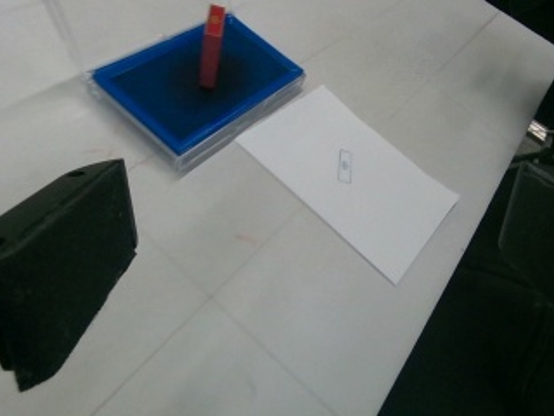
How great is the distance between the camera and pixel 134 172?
0.773 ft

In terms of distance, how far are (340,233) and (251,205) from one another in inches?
2.41

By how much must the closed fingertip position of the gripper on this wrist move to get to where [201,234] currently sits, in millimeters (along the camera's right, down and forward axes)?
(-54, 20, 117)

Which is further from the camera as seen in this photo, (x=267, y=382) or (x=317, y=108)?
(x=317, y=108)

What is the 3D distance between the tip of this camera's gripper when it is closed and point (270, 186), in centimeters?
14.9

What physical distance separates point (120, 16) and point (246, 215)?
20.1 centimetres

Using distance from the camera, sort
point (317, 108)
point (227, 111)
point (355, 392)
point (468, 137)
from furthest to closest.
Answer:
point (468, 137) → point (317, 108) → point (227, 111) → point (355, 392)

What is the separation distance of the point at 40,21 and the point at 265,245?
0.769ft

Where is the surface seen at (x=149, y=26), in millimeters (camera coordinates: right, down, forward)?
(-102, -146, 306)

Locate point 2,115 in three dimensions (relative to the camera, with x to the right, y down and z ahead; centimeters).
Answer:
(-16.6, -5.6, 23.4)

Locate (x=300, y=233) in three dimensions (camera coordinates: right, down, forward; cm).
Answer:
(1.5, 1.6, 24.2)

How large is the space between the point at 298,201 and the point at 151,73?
0.135 m

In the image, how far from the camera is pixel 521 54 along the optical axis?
45.8 cm

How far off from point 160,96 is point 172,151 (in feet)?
0.151

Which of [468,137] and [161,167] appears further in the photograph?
[468,137]

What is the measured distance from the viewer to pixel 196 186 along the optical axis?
0.241 meters

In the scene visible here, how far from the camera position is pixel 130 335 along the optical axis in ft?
0.616

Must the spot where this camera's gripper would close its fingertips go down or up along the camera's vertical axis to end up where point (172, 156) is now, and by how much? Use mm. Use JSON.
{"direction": "up", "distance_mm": 27}

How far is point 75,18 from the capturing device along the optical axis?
0.291 m

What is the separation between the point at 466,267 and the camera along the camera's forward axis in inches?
10.29

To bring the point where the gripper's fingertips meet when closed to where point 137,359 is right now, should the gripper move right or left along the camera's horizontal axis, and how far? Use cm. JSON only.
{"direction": "left", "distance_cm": 7.6}

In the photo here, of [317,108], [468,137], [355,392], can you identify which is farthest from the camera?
[468,137]

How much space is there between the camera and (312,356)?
0.668 ft

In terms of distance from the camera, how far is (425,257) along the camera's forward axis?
0.257 m

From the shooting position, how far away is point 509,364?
233 millimetres

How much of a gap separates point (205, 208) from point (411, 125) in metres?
0.201

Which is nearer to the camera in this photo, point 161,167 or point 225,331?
point 225,331
